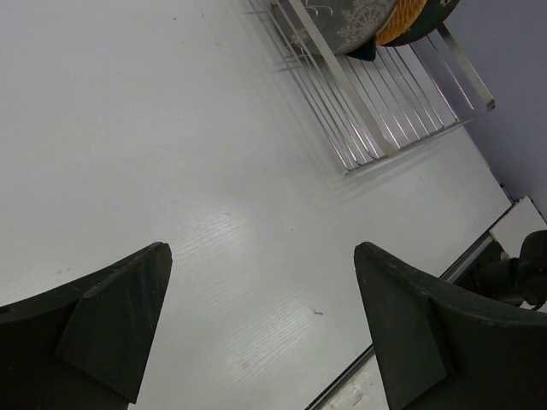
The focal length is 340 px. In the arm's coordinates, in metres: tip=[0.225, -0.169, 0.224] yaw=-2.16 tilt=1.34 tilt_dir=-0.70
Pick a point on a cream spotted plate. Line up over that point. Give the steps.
Cream spotted plate: at (348, 23)
Going straight down, the gripper lands at: (177, 308)
Error right in the picture: about 0.172 m
Error up in the picture: about 0.382 m
Picture right, in the arm's axes = (cos(yaw), sin(yaw)) = (cos(-2.16), sin(-2.16)) = (-0.556, -0.831)
Picture up, in the arm's axes = (-sin(yaw), cos(yaw)) = (0.831, -0.556)
Move = error right * picture right + error up * picture up = 0.172 * (-0.556, -0.831) + 0.382 * (0.831, -0.556) = (0.222, -0.355) m
Target = tip + move = (0.225, -0.169) + (0.222, -0.355) = (0.447, -0.524) m
Length of the move = sqrt(0.222^2 + (-0.355)^2) = 0.419 m
Lined up before moving (within 0.02 m)? 0.419 >= 0.02, so no
